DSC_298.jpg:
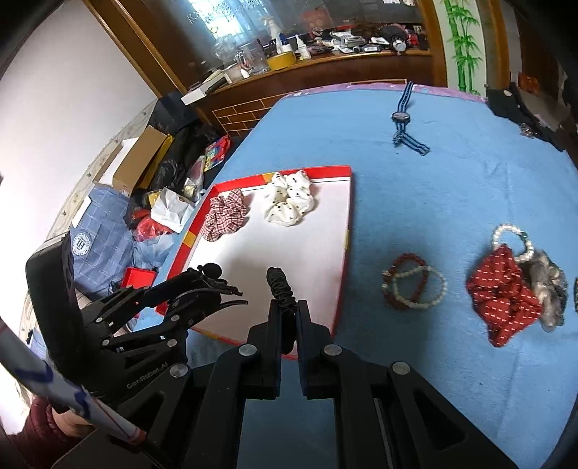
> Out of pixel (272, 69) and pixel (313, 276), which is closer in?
Pixel (313, 276).
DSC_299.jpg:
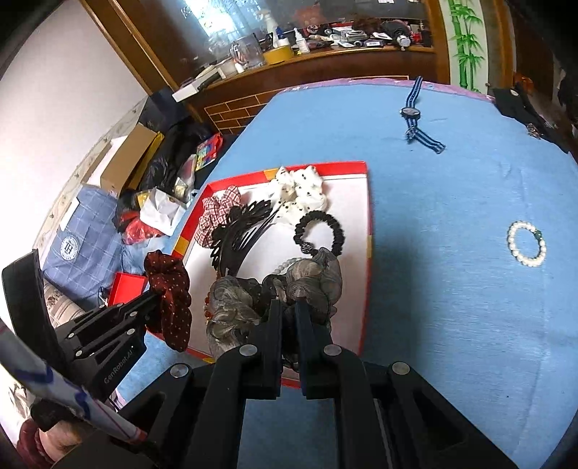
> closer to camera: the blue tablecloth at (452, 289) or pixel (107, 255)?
The blue tablecloth at (452, 289).
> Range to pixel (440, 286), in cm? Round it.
18 centimetres.
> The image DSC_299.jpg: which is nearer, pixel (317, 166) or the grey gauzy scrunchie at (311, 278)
The grey gauzy scrunchie at (311, 278).
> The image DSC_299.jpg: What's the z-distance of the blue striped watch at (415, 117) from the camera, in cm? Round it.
31 centimetres.
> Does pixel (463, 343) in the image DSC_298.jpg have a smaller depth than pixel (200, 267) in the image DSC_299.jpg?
Yep.
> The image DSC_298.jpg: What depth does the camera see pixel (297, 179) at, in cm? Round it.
30 centimetres.
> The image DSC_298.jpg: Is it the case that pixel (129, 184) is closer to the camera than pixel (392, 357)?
Nope.
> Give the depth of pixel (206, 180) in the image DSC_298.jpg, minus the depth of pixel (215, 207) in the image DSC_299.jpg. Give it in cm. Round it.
72 centimetres.
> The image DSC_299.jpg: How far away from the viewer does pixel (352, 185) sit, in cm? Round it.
27 centimetres.
